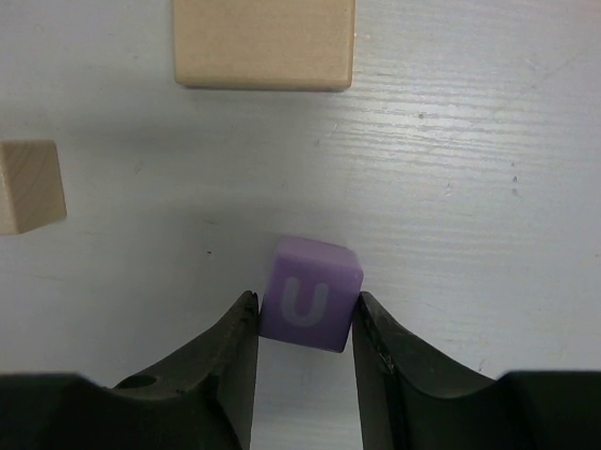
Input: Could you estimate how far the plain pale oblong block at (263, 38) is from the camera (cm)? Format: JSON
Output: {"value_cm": 13.6}
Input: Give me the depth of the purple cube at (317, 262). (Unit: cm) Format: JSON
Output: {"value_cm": 13.3}
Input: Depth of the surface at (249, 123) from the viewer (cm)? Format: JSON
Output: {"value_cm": 15.6}
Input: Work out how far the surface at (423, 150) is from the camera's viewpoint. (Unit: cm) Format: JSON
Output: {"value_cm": 15.7}
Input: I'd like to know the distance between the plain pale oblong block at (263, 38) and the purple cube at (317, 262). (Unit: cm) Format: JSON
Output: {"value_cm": 7.3}
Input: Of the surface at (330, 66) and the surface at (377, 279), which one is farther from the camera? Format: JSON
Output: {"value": "surface at (377, 279)"}
